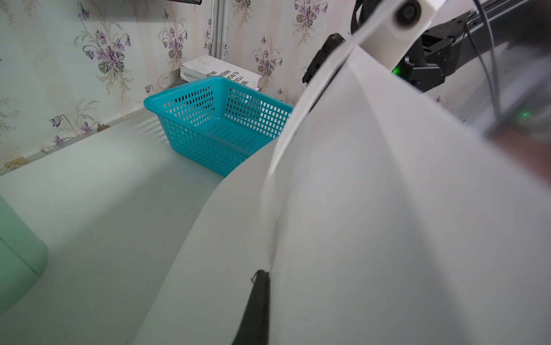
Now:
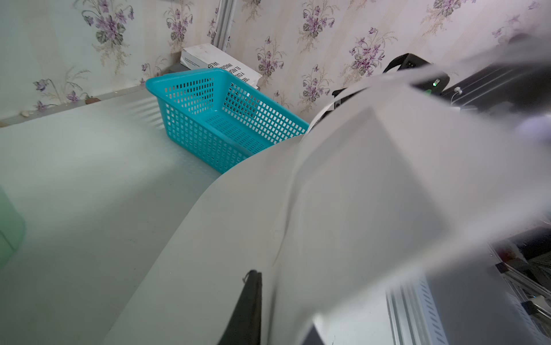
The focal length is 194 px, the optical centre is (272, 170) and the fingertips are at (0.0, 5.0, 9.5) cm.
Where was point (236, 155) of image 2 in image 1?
[239, 158]
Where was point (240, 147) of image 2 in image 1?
[242, 150]
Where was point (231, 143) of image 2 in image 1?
[233, 147]
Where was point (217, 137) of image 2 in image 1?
[218, 143]
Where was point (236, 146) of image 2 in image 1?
[237, 149]
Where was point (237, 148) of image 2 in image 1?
[238, 151]
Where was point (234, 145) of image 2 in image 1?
[235, 148]
